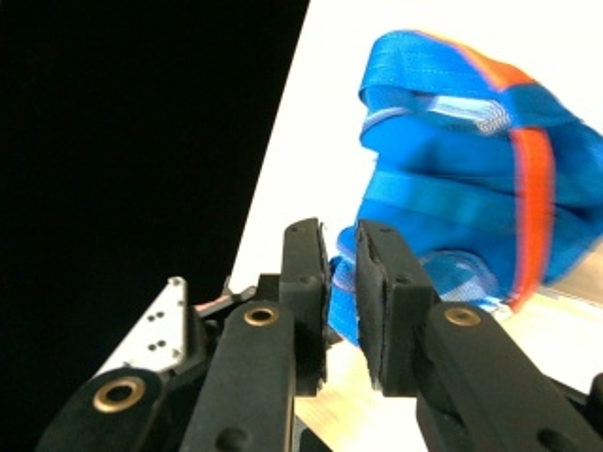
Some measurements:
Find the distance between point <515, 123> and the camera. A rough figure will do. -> approximately 18 centimeters
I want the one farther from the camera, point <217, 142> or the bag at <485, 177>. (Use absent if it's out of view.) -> point <217, 142>
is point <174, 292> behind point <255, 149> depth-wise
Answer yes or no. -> no
